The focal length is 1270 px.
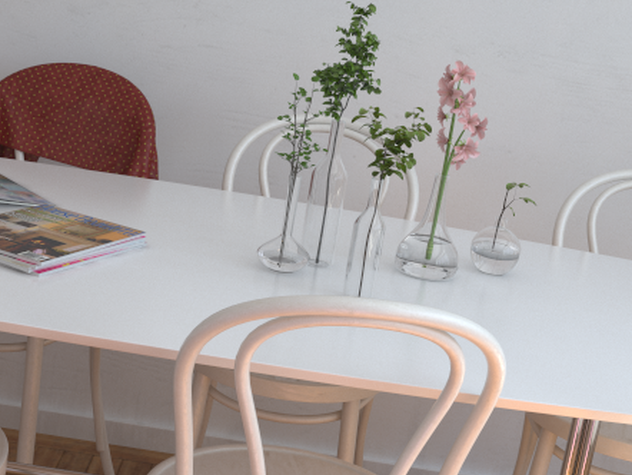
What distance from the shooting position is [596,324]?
6.41 ft

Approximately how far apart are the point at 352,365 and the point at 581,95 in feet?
4.85

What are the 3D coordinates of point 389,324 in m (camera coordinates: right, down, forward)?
(0.08, 0.09, 1.38)

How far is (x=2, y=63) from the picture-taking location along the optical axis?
2.88 m

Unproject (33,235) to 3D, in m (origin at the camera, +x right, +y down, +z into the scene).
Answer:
(-0.41, 0.00, 1.86)

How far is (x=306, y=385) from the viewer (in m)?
2.22

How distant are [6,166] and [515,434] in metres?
1.42

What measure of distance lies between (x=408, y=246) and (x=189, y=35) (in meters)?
1.03

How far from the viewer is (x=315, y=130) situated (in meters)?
2.60

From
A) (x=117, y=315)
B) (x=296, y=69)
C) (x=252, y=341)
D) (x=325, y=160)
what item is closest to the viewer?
(x=252, y=341)

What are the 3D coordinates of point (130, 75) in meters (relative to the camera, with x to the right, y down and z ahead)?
(-0.42, -0.37, 2.88)

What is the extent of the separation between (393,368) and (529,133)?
4.62ft

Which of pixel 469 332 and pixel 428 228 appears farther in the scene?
pixel 428 228

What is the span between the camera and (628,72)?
2863 millimetres

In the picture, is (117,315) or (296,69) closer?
(117,315)

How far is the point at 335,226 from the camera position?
2002 millimetres

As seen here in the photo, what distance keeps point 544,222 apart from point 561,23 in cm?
46

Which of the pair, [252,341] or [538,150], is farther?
[538,150]

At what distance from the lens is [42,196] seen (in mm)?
2178

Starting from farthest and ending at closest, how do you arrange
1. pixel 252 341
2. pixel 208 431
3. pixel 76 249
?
pixel 208 431, pixel 76 249, pixel 252 341

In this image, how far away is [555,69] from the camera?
2.86 metres

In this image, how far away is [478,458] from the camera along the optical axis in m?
3.09

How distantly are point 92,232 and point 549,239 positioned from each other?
4.47ft
